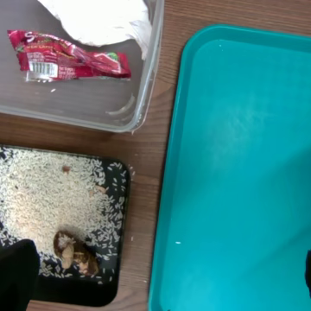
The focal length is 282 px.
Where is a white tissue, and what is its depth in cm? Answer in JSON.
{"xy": [104, 20], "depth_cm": 31.7}
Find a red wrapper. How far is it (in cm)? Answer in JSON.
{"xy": [70, 62], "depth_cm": 33.4}
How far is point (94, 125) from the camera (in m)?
0.36
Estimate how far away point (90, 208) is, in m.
0.37
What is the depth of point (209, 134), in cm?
36.9
